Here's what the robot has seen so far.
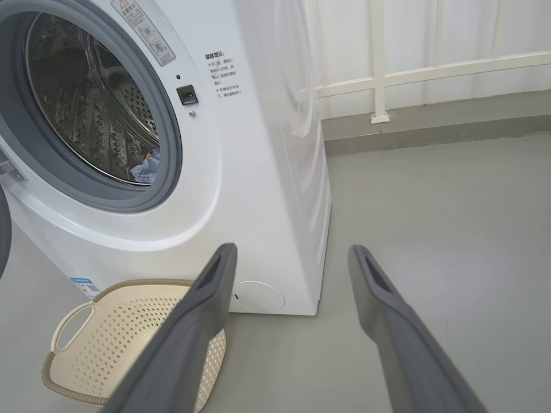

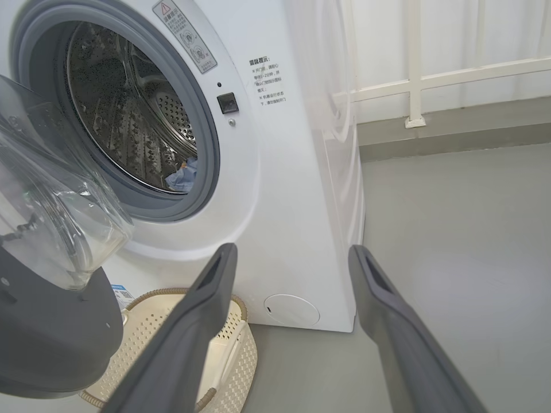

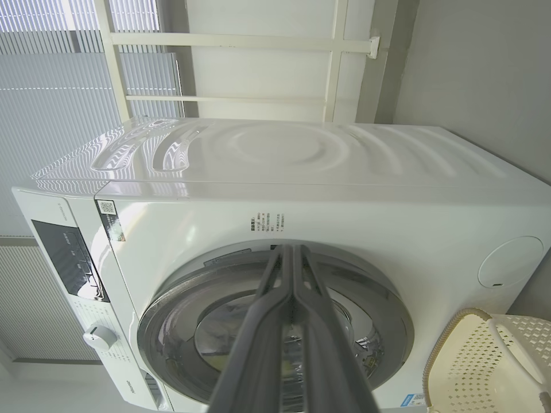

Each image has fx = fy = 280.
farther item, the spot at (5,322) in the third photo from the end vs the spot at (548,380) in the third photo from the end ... spot at (5,322) in the third photo from the end
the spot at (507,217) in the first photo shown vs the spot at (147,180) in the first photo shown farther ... spot at (507,217) in the first photo shown
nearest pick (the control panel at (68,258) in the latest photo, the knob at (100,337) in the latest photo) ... control panel
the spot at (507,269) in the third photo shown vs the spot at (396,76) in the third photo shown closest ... spot at (507,269) in the third photo shown
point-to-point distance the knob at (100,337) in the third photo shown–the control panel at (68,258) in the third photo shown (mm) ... 177
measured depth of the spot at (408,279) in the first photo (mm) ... 560
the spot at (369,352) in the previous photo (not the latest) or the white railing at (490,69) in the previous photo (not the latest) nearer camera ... spot at (369,352) in the previous photo (not the latest)
